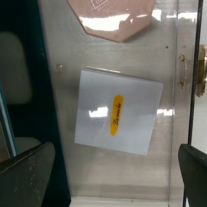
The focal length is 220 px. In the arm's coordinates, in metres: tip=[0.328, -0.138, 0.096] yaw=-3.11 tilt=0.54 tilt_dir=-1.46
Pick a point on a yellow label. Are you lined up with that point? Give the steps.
Yellow label: at (117, 118)
Going straight down, the gripper lands at: (122, 113)
Gap right in the image ~ -0.005 m
Gap up in the image ~ -0.005 m
Image right, in the arm's axes = (cos(yaw), sin(yaw)) = (cos(-3.11), sin(-3.11)) = (-1.000, -0.032)
Image up, in the arm's axes = (-sin(yaw), cos(yaw)) = (0.032, -1.000)
Move = gap right * image right + gap up * image up = -0.005 * (-1.000, -0.032) + (-0.005) * (0.032, -1.000) = (0.005, 0.005) m
Target = tip + move = (0.328, -0.138) + (0.005, 0.005) = (0.333, -0.133) m
Length of the move = sqrt(0.005**2 + 0.005**2) = 0.007 m
Lined up (within 0.02 m)? 0.007 < 0.02, so yes
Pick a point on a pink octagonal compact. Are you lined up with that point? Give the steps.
Pink octagonal compact: at (113, 8)
Going straight down, the gripper lands at: (122, 113)
Gap right in the image ~ -0.004 m
Gap up in the image ~ 0.092 m
Image right, in the arm's axes = (cos(yaw), sin(yaw)) = (cos(-3.11), sin(-3.11)) = (-1.000, -0.032)
Image up, in the arm's axes = (-sin(yaw), cos(yaw)) = (0.032, -1.000)
Move = gap right * image right + gap up * image up = -0.004 * (-1.000, -0.032) + 0.092 * (0.032, -1.000) = (0.007, -0.092) m
Target = tip + move = (0.328, -0.138) + (0.007, -0.092) = (0.335, -0.230) m
Length of the move = sqrt(0.007**2 + (-0.092)**2) = 0.092 m
Lined up (within 0.02 m)? 0.092 >= 0.02, so no
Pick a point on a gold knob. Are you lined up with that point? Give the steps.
Gold knob: at (202, 70)
Going straight down, the gripper lands at: (122, 113)
Gap right in the image ~ 0.060 m
Gap up in the image ~ 0.050 m
Image right, in the arm's axes = (cos(yaw), sin(yaw)) = (cos(-3.11), sin(-3.11)) = (-1.000, -0.032)
Image up, in the arm's axes = (-sin(yaw), cos(yaw)) = (0.032, -1.000)
Move = gap right * image right + gap up * image up = 0.060 * (-1.000, -0.032) + 0.050 * (0.032, -1.000) = (-0.058, -0.052) m
Target = tip + move = (0.328, -0.138) + (-0.058, -0.052) = (0.270, -0.190) m
Length of the move = sqrt((-0.058)**2 + (-0.052)**2) = 0.078 m
Lined up (within 0.02 m)? 0.078 >= 0.02, so no
